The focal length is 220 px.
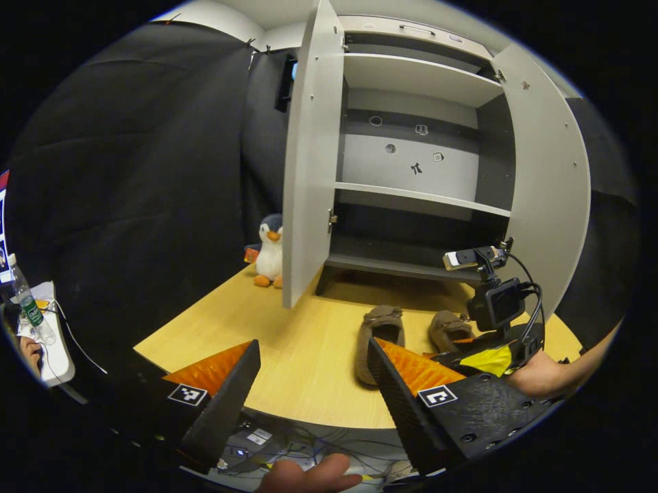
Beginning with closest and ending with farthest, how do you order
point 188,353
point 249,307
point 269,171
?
point 188,353, point 249,307, point 269,171

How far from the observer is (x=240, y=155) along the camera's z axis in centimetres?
87.7

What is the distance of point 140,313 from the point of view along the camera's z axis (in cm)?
49.3

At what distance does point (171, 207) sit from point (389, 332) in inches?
29.69

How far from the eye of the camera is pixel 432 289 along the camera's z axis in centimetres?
60.0

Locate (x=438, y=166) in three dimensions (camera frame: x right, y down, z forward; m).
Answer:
(0.370, -0.309, 0.629)

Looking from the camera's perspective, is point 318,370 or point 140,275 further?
point 140,275

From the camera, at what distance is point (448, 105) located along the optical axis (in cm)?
54.6

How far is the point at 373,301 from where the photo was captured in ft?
1.76

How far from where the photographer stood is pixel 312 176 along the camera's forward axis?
1.004 feet

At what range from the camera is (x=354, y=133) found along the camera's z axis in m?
0.63

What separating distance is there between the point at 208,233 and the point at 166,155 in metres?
0.39

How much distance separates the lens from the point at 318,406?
0.24 m

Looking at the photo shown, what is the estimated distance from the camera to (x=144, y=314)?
0.51m

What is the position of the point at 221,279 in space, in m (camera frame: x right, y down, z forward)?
(-0.473, 0.165, 0.869)

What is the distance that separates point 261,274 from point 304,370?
13.07 inches

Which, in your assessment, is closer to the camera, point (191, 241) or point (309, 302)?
point (309, 302)

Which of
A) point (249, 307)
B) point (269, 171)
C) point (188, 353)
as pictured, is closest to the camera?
point (188, 353)

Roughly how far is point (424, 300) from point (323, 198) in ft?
1.35

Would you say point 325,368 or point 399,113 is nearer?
point 325,368

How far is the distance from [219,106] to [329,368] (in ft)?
3.43

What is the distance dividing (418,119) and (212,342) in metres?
0.92

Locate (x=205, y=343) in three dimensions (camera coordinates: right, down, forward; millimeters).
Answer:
(-238, 212, 335)
